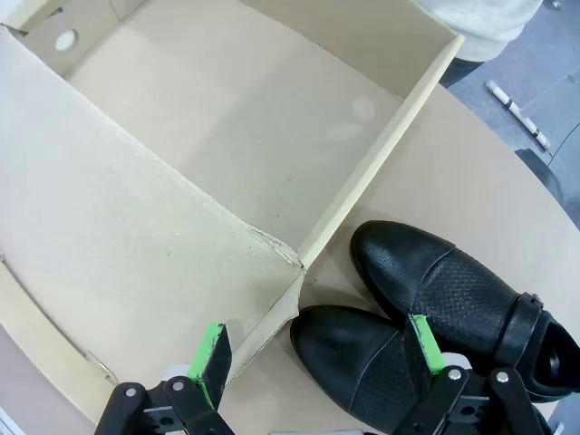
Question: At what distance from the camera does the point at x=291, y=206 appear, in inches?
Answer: 11.1 in.

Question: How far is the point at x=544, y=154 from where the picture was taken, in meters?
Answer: 1.360 m.

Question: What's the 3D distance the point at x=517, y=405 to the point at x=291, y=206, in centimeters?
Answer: 23.5 cm.

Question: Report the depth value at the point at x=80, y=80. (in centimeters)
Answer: 28.3 cm.

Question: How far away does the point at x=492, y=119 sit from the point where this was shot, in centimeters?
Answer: 134.5 cm.

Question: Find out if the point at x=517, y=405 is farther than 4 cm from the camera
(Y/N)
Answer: Y.

